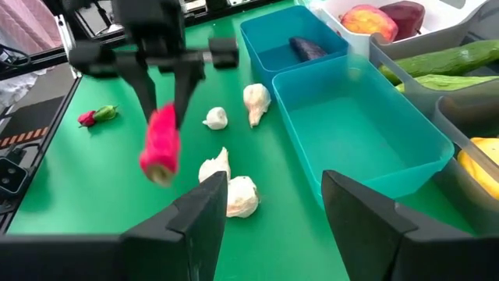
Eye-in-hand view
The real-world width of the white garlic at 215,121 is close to 3.3 cm.
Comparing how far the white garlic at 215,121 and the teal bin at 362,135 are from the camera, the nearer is the teal bin.
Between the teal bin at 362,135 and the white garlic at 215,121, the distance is 20.3 cm.
